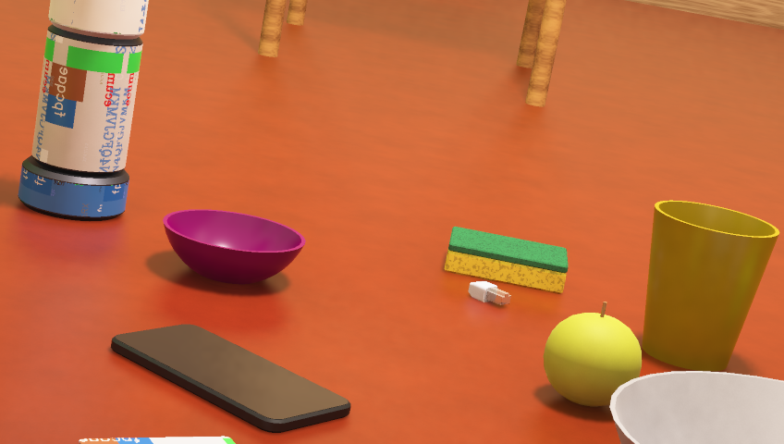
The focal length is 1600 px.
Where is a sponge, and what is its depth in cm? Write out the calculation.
Pixel: (507, 260)
Endpoints: (449, 248), (566, 271)
Apparent span = sqrt((566 - 449)^2 + (271 - 248)^2) = 119 px
True span ≈ 9.6 cm
Depth = focal length * true span / apparent span = 1600 * 9.6 / 119 = 129.1 cm
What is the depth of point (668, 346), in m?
1.165
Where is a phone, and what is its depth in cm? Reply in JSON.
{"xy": [231, 377], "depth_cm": 95.5}
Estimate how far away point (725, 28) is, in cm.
396.9
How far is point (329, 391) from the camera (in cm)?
96.2
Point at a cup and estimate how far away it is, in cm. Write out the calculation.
Pixel: (702, 281)
Endpoints: (648, 274), (753, 300)
Apparent span = sqrt((753 - 648)^2 + (300 - 274)^2) = 108 px
True span ≈ 7.7 cm
Depth = focal length * true span / apparent span = 1600 * 7.7 / 108 = 114.1 cm
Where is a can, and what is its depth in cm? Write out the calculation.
Pixel: (72, 193)
Endpoints: (20, 183), (126, 199)
Apparent span = sqrt((126 - 20)^2 + (199 - 183)^2) = 107 px
True span ≈ 8.3 cm
Depth = focal length * true span / apparent span = 1600 * 8.3 / 107 = 124.1 cm
